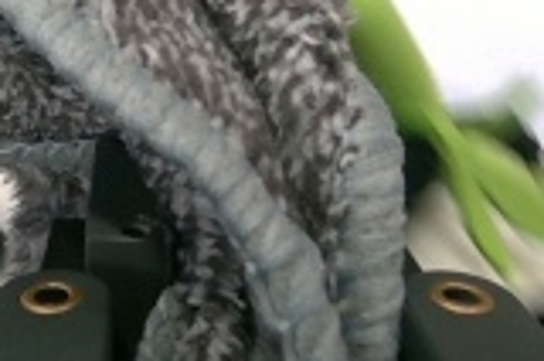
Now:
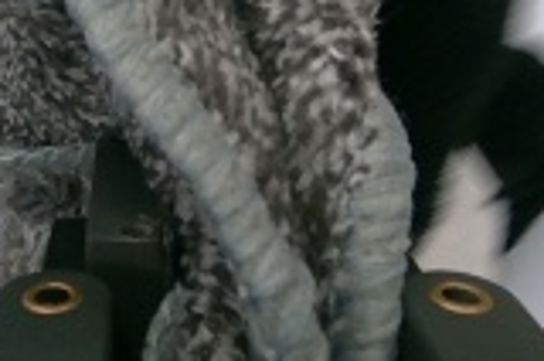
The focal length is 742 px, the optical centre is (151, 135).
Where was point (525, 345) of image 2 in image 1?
on the gripper
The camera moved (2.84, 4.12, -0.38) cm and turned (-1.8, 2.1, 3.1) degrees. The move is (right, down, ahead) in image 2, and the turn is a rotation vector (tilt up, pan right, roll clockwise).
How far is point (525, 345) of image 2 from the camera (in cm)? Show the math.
In image 1: it moves with the camera, so can't triangulate
Estimated depth ≈ 6.7 cm
